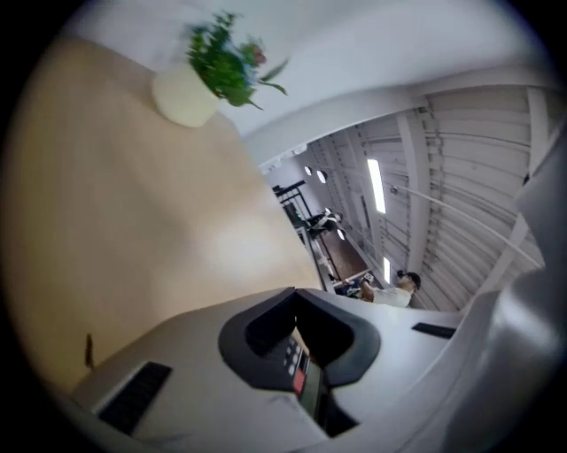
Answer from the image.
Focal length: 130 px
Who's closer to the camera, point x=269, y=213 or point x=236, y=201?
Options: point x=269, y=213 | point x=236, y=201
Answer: point x=236, y=201
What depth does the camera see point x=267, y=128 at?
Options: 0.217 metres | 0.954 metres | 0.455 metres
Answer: 0.954 metres
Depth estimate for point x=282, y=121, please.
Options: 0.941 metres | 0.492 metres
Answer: 0.941 metres
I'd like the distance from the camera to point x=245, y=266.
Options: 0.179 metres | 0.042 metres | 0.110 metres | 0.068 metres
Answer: 0.179 metres
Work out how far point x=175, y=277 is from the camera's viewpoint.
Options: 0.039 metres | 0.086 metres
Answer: 0.086 metres
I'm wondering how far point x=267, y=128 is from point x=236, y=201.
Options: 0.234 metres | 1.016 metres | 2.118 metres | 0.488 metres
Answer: 1.016 metres
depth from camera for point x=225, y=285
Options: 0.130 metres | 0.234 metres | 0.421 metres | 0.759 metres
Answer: 0.130 metres
